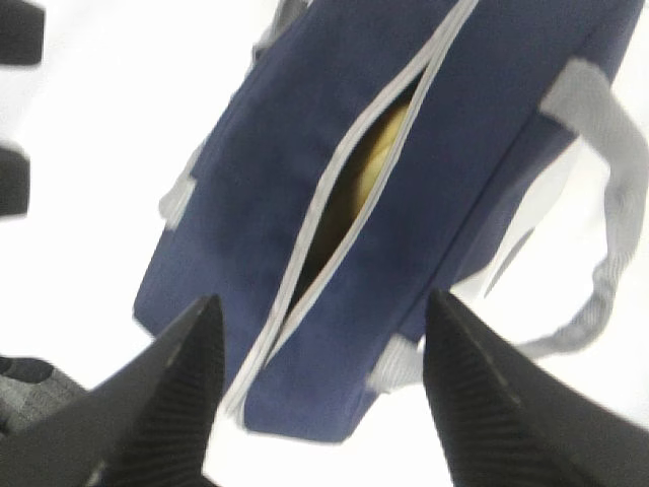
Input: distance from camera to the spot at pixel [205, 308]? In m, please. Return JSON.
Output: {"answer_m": 0.108}
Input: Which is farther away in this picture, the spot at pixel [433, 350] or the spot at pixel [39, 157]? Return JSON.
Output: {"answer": "spot at pixel [39, 157]"}
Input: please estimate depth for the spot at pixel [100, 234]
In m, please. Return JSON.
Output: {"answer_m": 0.449}
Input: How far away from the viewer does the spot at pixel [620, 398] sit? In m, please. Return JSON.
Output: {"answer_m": 0.341}
